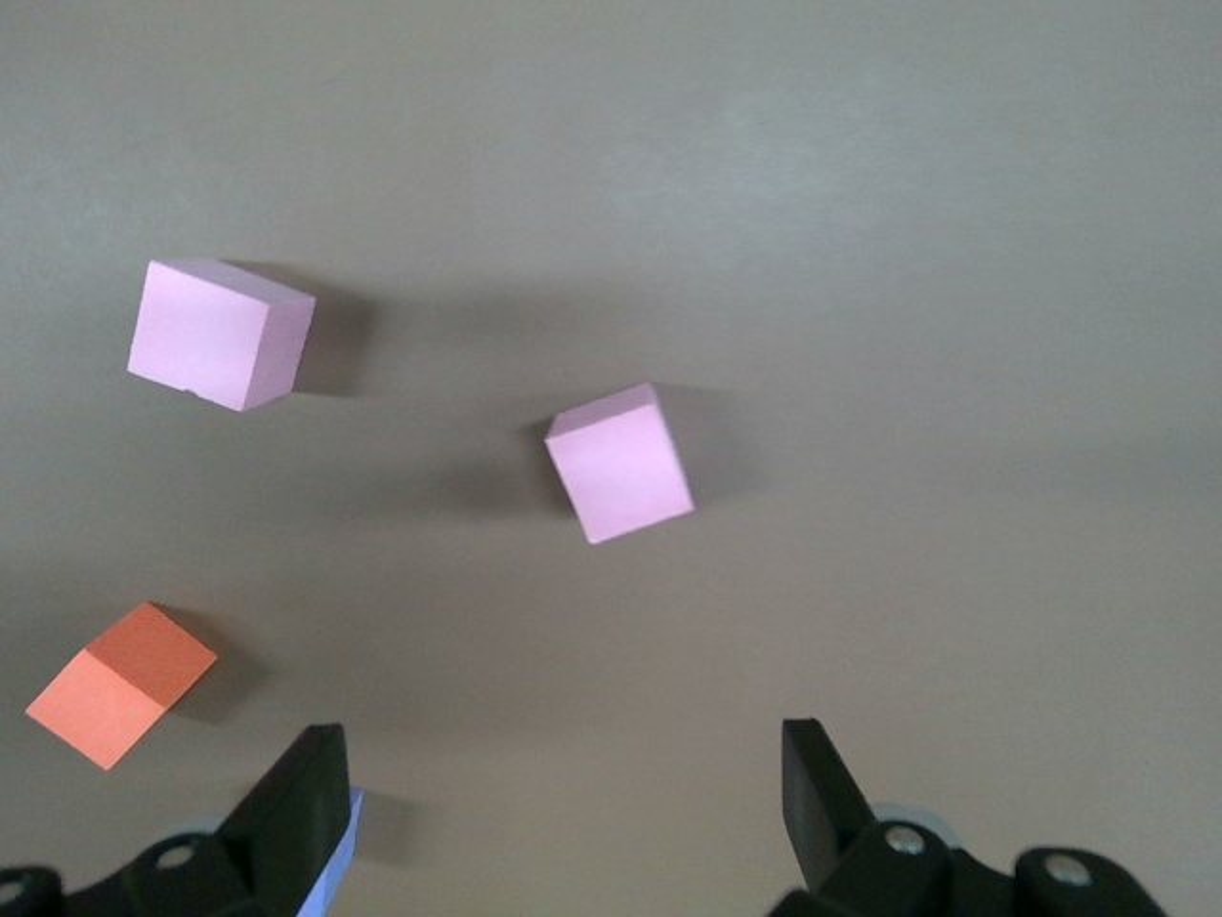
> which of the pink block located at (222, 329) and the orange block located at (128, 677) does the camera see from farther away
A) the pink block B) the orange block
B
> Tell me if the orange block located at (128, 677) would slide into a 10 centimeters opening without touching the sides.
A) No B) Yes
B
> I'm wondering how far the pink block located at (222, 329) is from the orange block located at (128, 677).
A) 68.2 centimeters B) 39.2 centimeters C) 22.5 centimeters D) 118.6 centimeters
C
